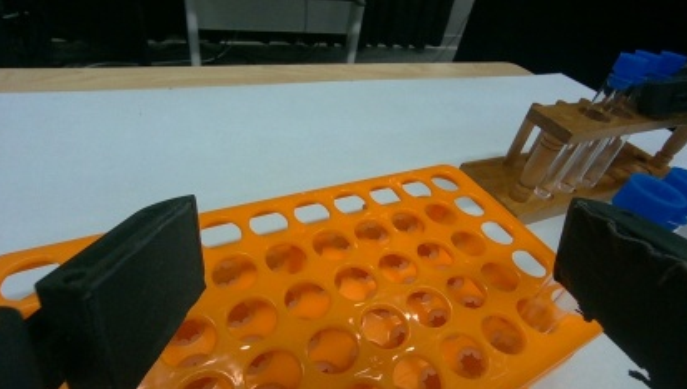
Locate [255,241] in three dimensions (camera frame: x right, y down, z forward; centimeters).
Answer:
(-4.0, 2.1, 16.2)

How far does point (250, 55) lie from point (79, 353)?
2.176 m

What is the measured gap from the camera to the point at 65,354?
0.184 feet

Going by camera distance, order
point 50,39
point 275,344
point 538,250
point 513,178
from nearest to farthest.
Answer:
point 275,344 → point 538,250 → point 513,178 → point 50,39

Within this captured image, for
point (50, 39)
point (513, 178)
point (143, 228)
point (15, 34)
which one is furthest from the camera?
point (50, 39)

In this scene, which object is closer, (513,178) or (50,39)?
(513,178)

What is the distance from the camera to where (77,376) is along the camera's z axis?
0.058 metres

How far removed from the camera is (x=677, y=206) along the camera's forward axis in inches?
4.24

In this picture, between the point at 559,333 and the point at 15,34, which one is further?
the point at 15,34

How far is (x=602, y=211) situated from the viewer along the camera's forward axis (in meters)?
0.076

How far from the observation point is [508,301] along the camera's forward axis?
160 mm

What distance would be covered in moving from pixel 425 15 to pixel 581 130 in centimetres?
256.1

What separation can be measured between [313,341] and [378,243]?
63 millimetres

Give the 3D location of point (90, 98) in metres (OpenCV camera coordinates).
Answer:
(-0.222, -0.084, 0.317)

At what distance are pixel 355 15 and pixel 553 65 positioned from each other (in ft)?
3.083

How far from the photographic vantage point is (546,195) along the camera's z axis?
0.944ft

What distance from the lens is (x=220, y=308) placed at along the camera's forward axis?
0.135 meters

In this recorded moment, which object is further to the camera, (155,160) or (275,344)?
(155,160)

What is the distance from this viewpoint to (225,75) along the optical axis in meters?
0.440

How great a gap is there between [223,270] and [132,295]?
90 millimetres

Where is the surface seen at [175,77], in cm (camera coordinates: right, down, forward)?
(-19.3, -13.5, 41.4)

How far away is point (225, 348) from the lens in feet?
0.408

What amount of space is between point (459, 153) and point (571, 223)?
0.278m
